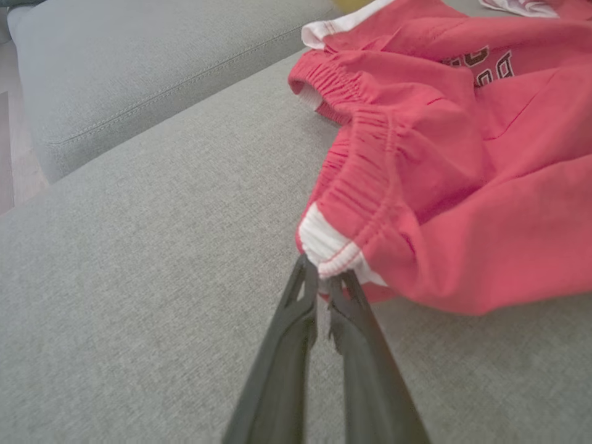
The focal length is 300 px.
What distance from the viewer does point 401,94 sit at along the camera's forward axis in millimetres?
151

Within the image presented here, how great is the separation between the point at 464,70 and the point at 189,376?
208mm

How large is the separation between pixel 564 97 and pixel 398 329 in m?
0.14

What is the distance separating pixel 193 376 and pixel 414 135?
13.8 centimetres

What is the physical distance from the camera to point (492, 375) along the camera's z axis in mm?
107

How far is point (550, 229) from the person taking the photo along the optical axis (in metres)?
0.10

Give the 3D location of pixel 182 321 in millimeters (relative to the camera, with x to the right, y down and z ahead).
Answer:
(-54, 48, 148)

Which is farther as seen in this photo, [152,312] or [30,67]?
[30,67]

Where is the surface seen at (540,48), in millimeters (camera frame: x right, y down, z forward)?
(142, -102, 163)

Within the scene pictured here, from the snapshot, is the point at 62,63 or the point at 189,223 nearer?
the point at 189,223

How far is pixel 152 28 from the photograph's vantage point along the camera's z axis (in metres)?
0.52

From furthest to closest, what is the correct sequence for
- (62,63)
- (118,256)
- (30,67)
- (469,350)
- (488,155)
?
(30,67) → (62,63) → (118,256) → (488,155) → (469,350)

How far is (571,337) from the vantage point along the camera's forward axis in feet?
0.35

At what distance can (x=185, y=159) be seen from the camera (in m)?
0.24

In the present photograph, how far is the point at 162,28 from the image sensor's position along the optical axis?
1.687 ft

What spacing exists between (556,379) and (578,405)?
0.01 m

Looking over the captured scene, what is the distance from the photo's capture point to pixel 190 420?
12.0 centimetres

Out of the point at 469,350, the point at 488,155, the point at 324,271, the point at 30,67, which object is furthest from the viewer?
the point at 30,67

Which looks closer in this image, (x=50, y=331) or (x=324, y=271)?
(x=324, y=271)

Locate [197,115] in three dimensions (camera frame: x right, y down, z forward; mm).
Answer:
(-92, -100, 295)

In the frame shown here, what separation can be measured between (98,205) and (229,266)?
0.13 m

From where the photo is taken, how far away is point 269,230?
0.17 meters

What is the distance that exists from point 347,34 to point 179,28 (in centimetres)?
42.1
